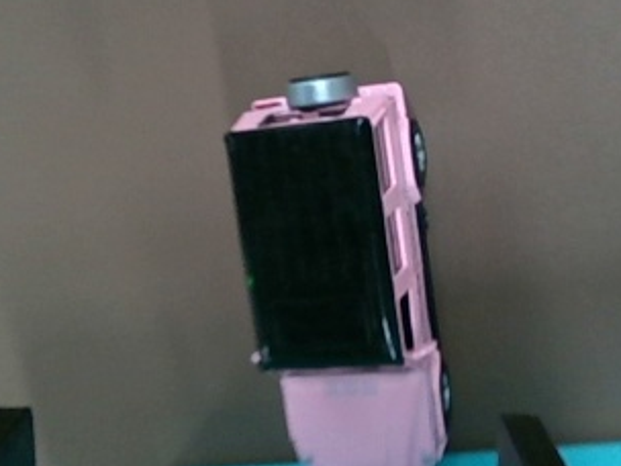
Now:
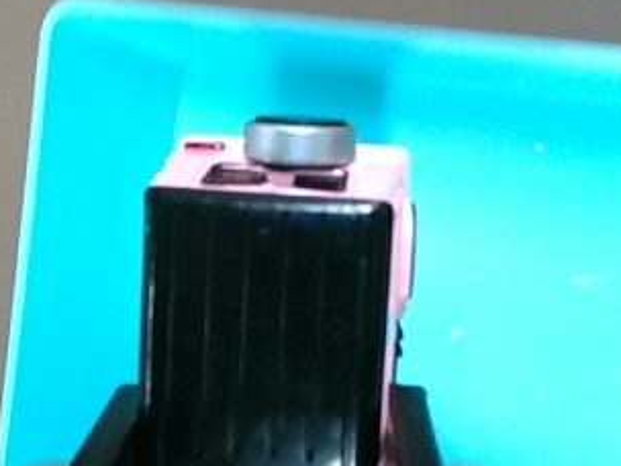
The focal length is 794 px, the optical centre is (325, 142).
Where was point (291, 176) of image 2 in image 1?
moved
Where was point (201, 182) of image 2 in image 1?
moved
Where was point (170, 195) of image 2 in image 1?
moved
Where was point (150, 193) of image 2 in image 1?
moved
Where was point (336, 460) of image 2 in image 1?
moved
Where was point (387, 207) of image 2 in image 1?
moved
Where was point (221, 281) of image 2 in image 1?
moved
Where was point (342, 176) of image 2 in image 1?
moved
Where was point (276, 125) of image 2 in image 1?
moved
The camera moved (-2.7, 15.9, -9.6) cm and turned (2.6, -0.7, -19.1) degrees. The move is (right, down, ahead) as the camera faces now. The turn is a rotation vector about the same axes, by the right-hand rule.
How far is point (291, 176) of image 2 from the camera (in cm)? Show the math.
Match in image 1: it moved, so can't triangulate
Depth by eye ≈ 14.4 cm
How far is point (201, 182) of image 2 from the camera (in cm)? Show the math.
Match in image 1: it moved, so can't triangulate
Depth by eye ≈ 13.5 cm
